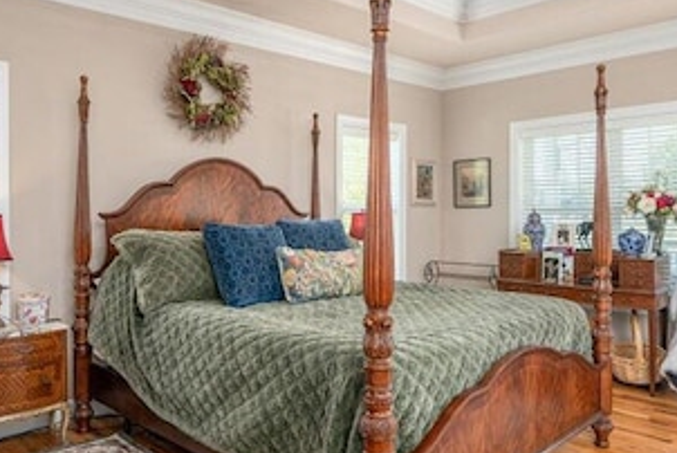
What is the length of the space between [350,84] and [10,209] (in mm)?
2991

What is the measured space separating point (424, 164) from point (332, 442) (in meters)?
4.32

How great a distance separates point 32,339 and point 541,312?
2.67 m

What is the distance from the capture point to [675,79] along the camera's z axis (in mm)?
4951

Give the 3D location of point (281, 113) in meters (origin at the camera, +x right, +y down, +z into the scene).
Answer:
(-0.46, -0.90, 5.03)

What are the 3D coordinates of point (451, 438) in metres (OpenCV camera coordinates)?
(0.43, 0.80, 2.47)

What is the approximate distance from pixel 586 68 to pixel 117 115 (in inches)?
150

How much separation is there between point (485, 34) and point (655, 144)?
161 centimetres

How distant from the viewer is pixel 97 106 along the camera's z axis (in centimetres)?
397

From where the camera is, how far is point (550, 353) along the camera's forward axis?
314cm

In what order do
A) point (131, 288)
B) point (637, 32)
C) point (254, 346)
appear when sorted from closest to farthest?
point (254, 346) → point (131, 288) → point (637, 32)

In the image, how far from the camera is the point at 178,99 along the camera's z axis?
432 centimetres

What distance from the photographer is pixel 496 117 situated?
6029 mm

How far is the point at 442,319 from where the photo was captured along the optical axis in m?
3.13

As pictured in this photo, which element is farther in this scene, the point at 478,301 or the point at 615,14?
the point at 615,14

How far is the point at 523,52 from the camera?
18.7 feet

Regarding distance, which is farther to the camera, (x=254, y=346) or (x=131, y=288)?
(x=131, y=288)

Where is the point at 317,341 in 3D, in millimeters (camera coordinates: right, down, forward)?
(-87, 452, 2545)

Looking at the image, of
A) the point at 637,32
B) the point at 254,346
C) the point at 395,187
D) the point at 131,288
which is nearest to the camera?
the point at 254,346

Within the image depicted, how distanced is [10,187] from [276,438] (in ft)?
7.29

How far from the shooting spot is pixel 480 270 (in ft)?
20.3

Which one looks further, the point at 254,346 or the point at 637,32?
the point at 637,32

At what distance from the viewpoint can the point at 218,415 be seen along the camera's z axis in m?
2.84
